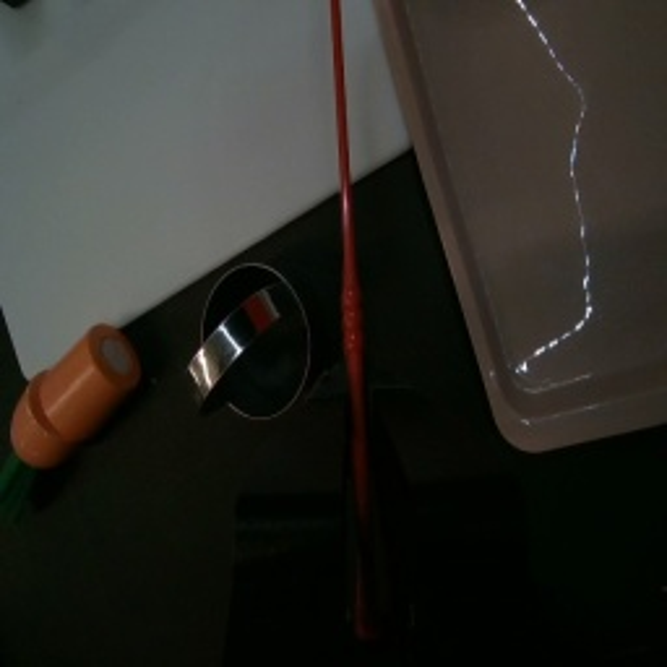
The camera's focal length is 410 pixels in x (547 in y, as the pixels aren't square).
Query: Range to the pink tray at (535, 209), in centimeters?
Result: 18.4 cm
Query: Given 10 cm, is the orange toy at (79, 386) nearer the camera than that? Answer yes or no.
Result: no
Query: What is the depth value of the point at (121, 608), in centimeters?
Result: 25.4 cm
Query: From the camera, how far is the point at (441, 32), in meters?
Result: 0.187 m
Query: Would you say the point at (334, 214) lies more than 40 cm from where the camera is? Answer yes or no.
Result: no
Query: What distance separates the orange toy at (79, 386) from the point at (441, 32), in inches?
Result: 8.8 in
